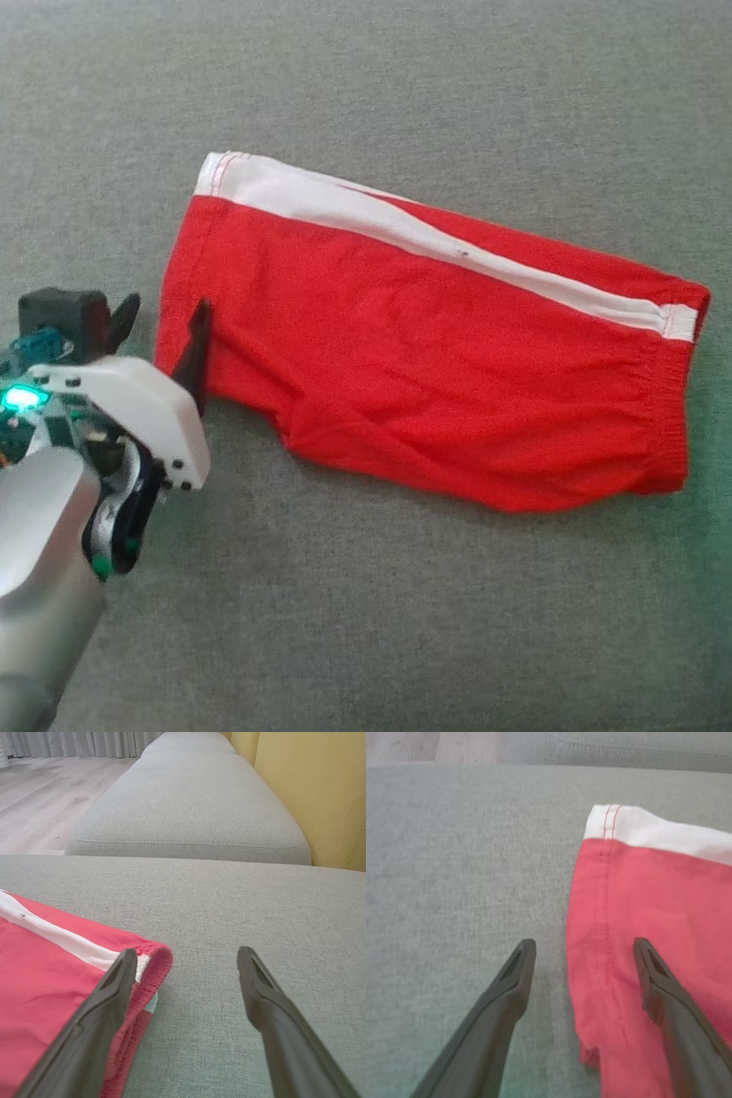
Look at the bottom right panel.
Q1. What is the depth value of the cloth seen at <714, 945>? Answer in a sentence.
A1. From the look of it, the cloth seen at <714, 945> is 109 millimetres from the camera.

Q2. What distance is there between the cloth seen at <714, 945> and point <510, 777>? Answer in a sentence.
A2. The cloth seen at <714, 945> and point <510, 777> sit about 198 millimetres from each other.

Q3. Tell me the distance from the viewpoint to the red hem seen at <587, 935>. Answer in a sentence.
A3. The distance between the camera and the red hem seen at <587, 935> comes out to 113 millimetres.

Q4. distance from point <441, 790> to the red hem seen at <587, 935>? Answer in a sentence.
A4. The distance separating point <441, 790> and the red hem seen at <587, 935> is roughly 161 millimetres.

